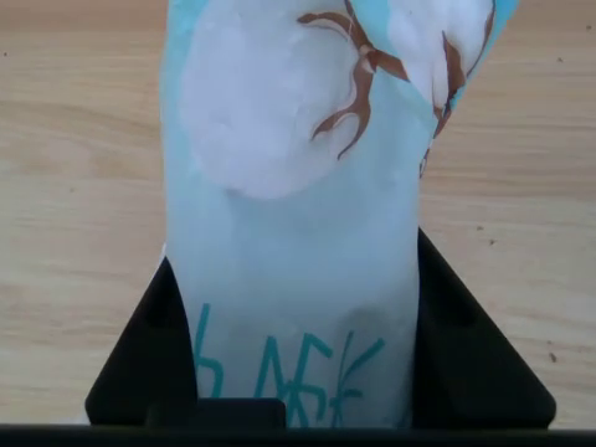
The 3D distance between point (555, 34) and point (122, 297) comes to 33 cm.
As the crow flies, point (493, 85) to point (577, 66) is 6 cm.
Between point (577, 66) and point (122, 297), the one more in the foreground is point (122, 297).
Judging by eye, point (555, 34) is 29 cm from the camera.
Going straight from point (527, 170) to point (589, 150) covers 4 cm.
Along the camera's viewing axis, point (570, 21) is 29 cm out.
In this image, the depth of point (493, 85) is roughly 27 cm.
